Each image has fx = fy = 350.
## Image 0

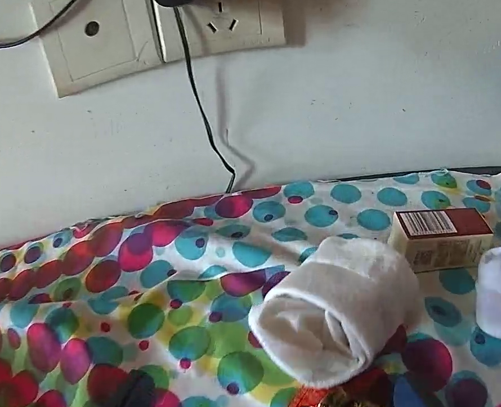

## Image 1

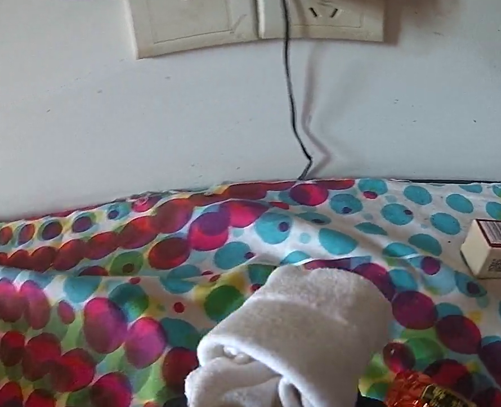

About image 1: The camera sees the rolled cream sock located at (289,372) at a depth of 8 cm.
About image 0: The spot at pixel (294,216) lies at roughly 25 cm from the camera.
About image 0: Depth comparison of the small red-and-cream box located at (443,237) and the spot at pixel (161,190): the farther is the spot at pixel (161,190).
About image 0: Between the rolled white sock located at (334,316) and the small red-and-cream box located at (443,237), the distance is 10 cm.
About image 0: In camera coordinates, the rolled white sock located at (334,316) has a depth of 13 cm.
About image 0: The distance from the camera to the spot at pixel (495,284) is 14 cm.
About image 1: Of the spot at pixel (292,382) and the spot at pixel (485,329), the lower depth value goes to the spot at pixel (292,382).
